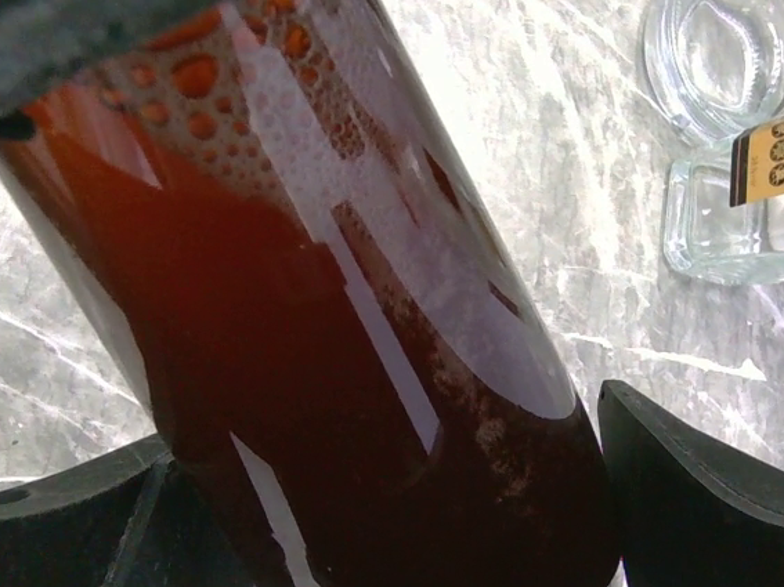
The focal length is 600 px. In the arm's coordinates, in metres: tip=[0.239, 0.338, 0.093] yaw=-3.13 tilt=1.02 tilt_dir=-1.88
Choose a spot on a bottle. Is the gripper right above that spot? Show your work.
Bottle: pixel (404, 427)
Spot straight below the gripper: (345, 380)
Offset right in the image ~ -0.036 m (measured parallel to the ground, though from here the point appears right of the landing spot)
Offset up in the image ~ 0.000 m
Image right, in the arm's axes = (cos(yaw), sin(yaw)) = (cos(-3.13), sin(-3.13)) = (-1.000, -0.012)
Image up, in the arm's axes = (-sin(yaw), cos(yaw)) = (0.012, -1.000)
Move = offset right * image right + offset up * image up = -0.036 * (-1.000, -0.012) + 0.000 * (0.012, -1.000) = (0.036, 0.000) m
New position = tip + move = (0.239, 0.338) + (0.036, 0.000) = (0.275, 0.338) m
Length of the move = sqrt(0.036**2 + 0.000**2) = 0.036 m
Lined up (within 0.02 m)? 0.036 >= 0.02, so no
